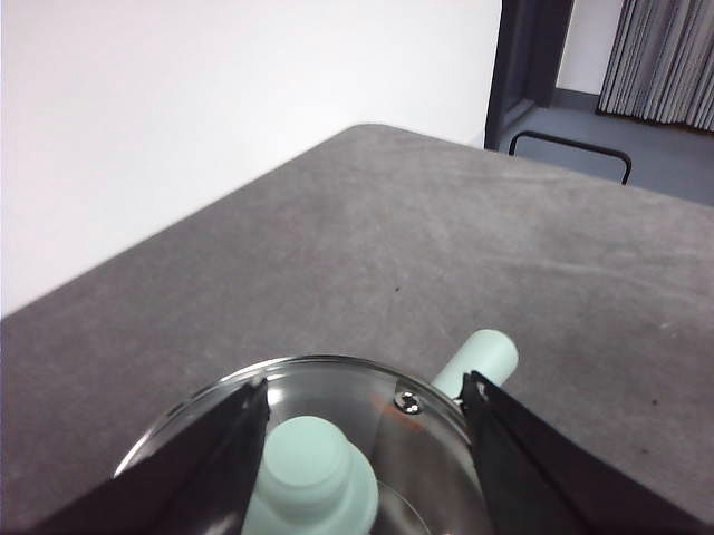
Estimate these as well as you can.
I want the one farther from the camera, the spot at pixel (270,293) or the spot at pixel (341,21).
the spot at pixel (341,21)

What's the difference between how far the spot at pixel (556,215) is and how far the spot at pixel (687,357) is from the camera? Round it.
roughly 7 in

Is it more than 12 in from the camera to the spot at pixel (420,234)?
yes

quick q: the spot at pixel (509,235) under 40 in from the cam?
yes

The spot at pixel (687,357) is how far from the spot at pixel (154,264)? Round it.
roughly 21 in

In this photo, does the spot at pixel (154,264) lie less than 28 in from the point the shot was taken from?
yes

